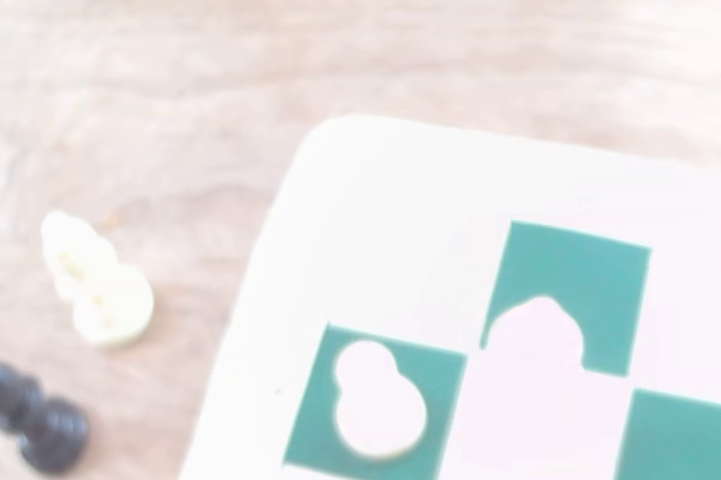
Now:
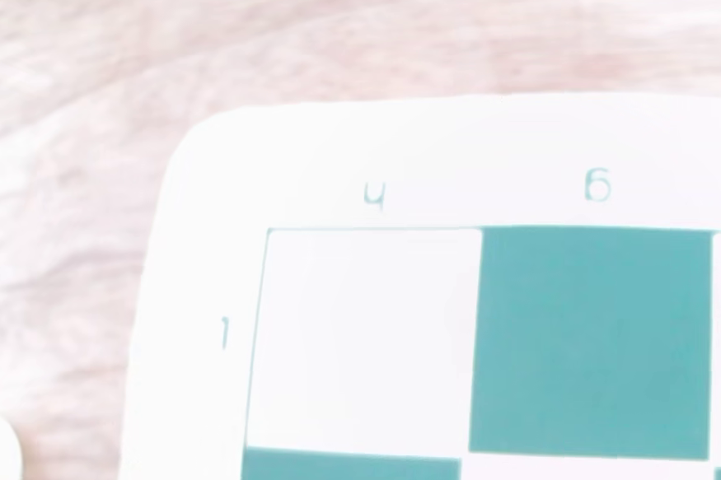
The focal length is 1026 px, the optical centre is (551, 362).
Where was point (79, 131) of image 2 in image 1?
[240, 108]
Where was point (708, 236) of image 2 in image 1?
[648, 251]
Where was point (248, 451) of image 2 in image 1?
[328, 327]
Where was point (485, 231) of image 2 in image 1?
[513, 224]
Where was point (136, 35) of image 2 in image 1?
[293, 55]
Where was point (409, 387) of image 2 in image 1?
[444, 305]
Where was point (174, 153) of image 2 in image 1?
[310, 137]
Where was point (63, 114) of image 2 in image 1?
[229, 94]
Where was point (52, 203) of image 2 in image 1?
[211, 150]
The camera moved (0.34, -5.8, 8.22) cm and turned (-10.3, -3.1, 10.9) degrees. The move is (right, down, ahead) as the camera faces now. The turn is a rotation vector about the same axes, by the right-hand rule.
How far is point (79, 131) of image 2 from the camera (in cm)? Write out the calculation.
Match in image 1: (240, 108)
Lens distortion: too large to triangulate
Depth by eye: about 18.1 cm
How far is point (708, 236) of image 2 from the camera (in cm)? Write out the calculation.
Match in image 1: (648, 251)
Lens distortion: small
Without the rotation = (648, 251) rotated by (10.3, 3.1, -10.9) degrees = (667, 36)
Disparity in y = 36 - 236 = -200 px
Pixels from centre = 36 - 362 = -326 px
Depth = (focal length * move down - pixels from centre * move ahead) / disparity = (1026 * (-5.8) - (-326) * 8.22) / (-200) = (-5950.8 - (-2679.72)) / (-200) = -3271.08 / (-200) = 16.4 cm
